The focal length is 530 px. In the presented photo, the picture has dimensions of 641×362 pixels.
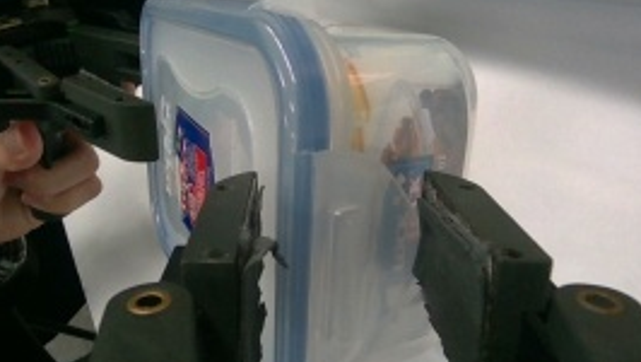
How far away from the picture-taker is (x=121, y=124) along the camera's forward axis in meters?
0.182

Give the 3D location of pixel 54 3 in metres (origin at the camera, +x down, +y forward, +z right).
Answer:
(-0.086, 0.247, -0.129)

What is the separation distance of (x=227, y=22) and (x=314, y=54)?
0.042 meters

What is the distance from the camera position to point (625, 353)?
0.204 ft

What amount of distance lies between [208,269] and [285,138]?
0.098 feet

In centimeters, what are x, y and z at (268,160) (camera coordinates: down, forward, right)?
(-0.4, 11.1, -1.1)

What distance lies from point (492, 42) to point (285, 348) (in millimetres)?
207

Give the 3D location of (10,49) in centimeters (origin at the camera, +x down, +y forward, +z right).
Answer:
(-5.6, 21.5, -13.1)

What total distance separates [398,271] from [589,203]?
10.0 centimetres

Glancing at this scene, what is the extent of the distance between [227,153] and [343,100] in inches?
2.41

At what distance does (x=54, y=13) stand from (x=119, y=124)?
9.8 centimetres

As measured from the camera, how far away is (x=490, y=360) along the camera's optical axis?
0.078m

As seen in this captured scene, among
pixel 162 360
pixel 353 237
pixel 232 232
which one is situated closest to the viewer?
pixel 162 360

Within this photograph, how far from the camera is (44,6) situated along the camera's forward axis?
243mm

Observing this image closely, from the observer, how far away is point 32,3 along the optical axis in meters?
0.238

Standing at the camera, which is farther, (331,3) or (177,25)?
(331,3)

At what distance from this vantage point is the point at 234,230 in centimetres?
8.1

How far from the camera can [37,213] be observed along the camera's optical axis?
28.7 centimetres

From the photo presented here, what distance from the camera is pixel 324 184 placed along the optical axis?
94 millimetres

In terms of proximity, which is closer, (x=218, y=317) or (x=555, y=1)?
(x=218, y=317)

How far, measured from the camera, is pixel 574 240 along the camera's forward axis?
0.183 m

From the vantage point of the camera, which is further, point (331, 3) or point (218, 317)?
point (331, 3)

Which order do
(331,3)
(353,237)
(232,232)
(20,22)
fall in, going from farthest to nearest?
(331,3) > (20,22) > (353,237) > (232,232)
